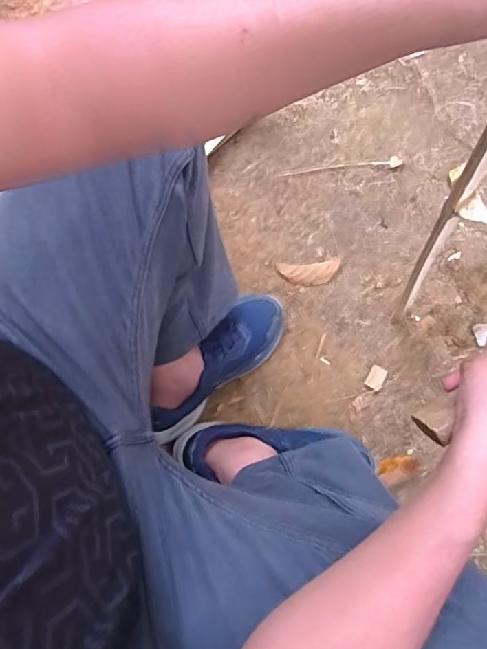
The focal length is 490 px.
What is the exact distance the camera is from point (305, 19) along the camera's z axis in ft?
0.83

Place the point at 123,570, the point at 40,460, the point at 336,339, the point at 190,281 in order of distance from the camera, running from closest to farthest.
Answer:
1. the point at 40,460
2. the point at 123,570
3. the point at 190,281
4. the point at 336,339

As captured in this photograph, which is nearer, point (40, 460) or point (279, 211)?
point (40, 460)

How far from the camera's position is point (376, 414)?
79.2 cm

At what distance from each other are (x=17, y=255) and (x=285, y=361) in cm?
47.2

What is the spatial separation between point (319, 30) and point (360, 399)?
621 millimetres

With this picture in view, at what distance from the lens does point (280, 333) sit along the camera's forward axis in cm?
81.0

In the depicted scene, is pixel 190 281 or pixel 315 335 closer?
pixel 190 281

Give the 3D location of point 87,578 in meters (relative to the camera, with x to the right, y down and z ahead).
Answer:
(-0.091, 0.147, 0.283)

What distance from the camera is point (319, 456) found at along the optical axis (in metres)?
0.63

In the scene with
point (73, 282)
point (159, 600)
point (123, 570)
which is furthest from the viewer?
point (73, 282)

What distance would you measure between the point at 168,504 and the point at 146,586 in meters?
0.07

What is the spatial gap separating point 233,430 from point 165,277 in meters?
0.27

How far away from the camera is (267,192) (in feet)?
2.88

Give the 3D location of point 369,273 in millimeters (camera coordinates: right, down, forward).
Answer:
(214, -86, 832)

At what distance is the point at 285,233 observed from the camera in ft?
2.81

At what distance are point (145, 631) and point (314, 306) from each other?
0.55 meters

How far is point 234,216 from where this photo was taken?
2.839ft

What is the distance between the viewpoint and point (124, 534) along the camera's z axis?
0.37 metres

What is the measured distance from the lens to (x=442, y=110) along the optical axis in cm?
90.8

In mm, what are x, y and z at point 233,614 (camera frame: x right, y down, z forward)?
(-8, 238, 402)

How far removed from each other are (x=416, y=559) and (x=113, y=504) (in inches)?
8.46

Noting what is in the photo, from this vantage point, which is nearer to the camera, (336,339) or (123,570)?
(123,570)
